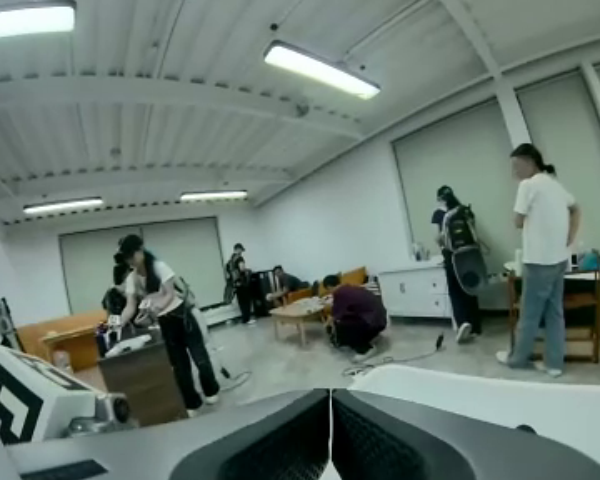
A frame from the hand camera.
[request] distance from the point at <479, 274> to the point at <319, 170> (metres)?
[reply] Roughly 3.222 m.
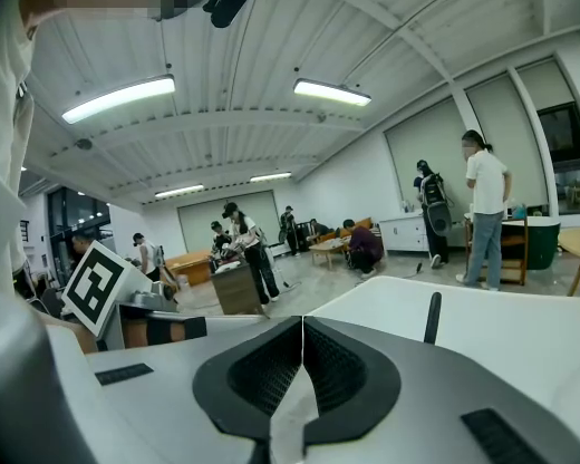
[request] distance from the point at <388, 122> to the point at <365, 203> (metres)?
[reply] Roughly 1.856 m.
